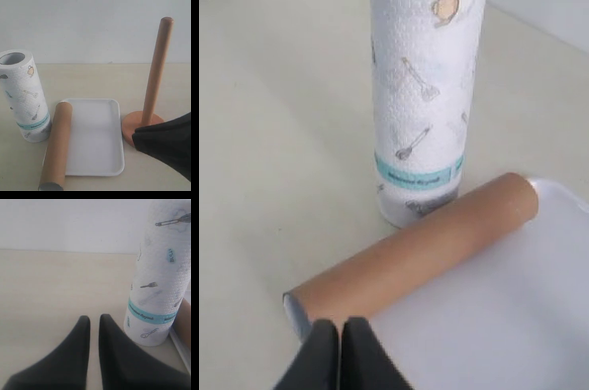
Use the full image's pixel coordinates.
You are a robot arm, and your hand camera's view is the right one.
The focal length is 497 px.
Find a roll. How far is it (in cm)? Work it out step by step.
Position in the image: (426, 92)
Endpoints: (373, 113), (469, 113)
Apparent size = 469 − 373 = 96 px
True size ≈ 7.9 cm
Distance = focal length × true size ÷ apparent size = 497 × 7.9 ÷ 96 = 40.9 cm
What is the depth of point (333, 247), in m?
0.49
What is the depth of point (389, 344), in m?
0.41
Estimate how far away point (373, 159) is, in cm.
57.1
